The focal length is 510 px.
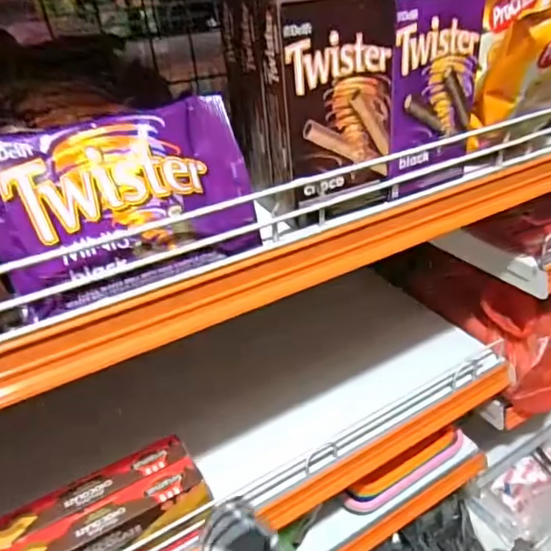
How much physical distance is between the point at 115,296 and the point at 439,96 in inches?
11.28

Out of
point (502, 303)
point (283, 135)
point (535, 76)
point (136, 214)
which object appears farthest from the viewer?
point (502, 303)

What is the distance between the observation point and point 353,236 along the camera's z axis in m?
0.44

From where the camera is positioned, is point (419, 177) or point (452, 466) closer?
point (419, 177)

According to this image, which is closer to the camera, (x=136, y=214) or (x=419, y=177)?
(x=136, y=214)

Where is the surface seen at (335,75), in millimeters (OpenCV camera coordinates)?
(43, -126, 373)

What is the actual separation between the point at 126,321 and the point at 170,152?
112mm

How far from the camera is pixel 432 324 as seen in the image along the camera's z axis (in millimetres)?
786

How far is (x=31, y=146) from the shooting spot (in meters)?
0.32

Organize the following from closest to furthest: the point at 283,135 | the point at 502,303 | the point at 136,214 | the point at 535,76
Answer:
the point at 136,214 < the point at 283,135 < the point at 535,76 < the point at 502,303

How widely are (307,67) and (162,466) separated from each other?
36.4cm

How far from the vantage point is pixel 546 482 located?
3.090ft

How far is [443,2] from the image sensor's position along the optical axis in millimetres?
399

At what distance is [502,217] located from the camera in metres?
0.73

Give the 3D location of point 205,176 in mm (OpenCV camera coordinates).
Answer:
(-43, -60, 368)

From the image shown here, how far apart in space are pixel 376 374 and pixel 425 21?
1.580 ft

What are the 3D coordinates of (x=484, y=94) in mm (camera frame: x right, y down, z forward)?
(176, -145, 450)

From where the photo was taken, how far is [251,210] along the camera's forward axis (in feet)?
1.24

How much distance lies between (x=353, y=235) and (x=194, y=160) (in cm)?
14.3

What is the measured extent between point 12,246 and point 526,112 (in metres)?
0.41

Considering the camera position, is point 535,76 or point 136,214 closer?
point 136,214

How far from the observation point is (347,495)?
0.70 m

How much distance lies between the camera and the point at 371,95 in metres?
0.39
